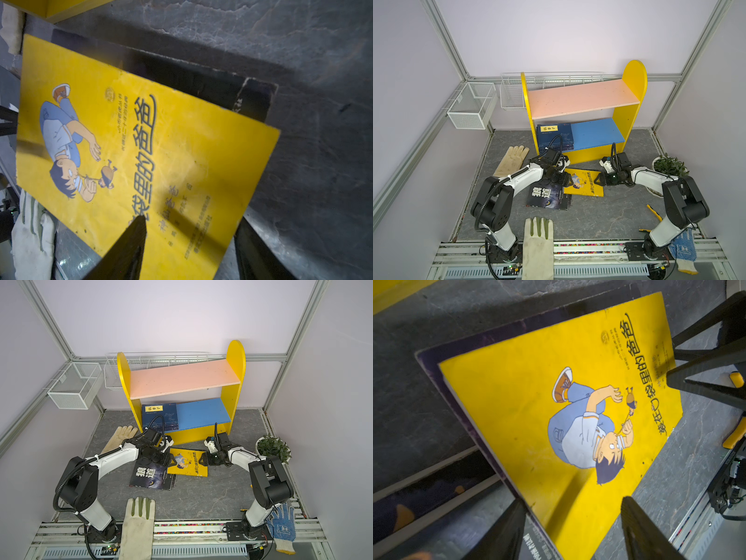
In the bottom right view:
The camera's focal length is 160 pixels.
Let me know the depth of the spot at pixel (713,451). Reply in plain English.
From the viewpoint of this photo, the spot at pixel (713,451) is 29.5 cm away.
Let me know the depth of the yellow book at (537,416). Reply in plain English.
From the viewpoint of this photo, the yellow book at (537,416) is 9.4 cm away.
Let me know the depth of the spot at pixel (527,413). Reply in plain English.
From the viewpoint of this photo, the spot at pixel (527,413) is 9.1 cm away.
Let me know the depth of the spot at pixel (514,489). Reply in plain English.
From the viewpoint of this photo, the spot at pixel (514,489) is 8.9 cm away.
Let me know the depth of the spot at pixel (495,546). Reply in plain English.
From the viewpoint of this photo, the spot at pixel (495,546) is 6.4 cm away.
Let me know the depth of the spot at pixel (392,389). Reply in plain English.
From the viewpoint of this photo, the spot at pixel (392,389) is 11.3 cm away.
